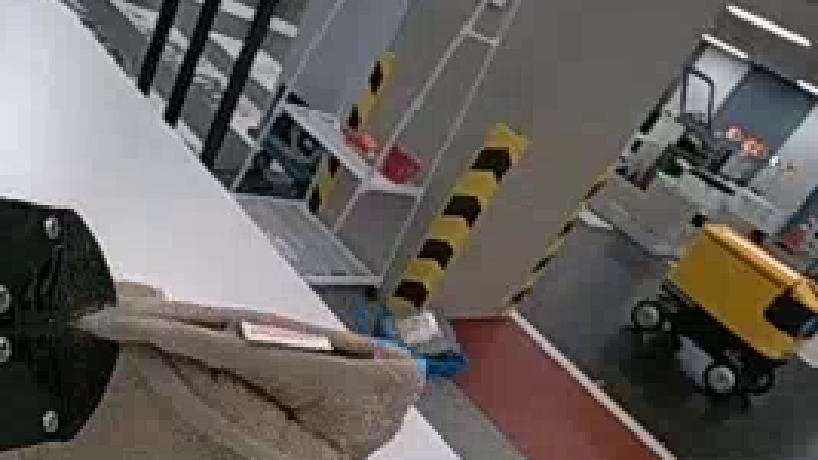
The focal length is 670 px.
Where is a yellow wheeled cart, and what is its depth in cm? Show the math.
Location: (739, 302)
Edges: (678, 262), (785, 359)
Span in pixels = √((785 − 678)² + (359 − 262)²) = 144 px
Physical span ≈ 73.8 cm
Depth = focal length × physical span / span in pixels = 670 × 73.8 / 144 = 343.4 cm
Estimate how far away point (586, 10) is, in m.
2.008
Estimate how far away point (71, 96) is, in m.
0.755
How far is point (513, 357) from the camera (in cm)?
285.6
